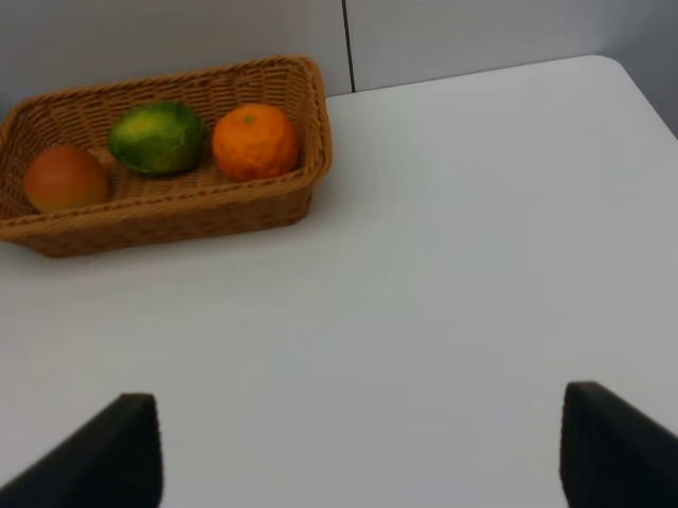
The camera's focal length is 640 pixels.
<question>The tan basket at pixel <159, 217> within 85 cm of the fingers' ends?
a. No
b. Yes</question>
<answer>b</answer>
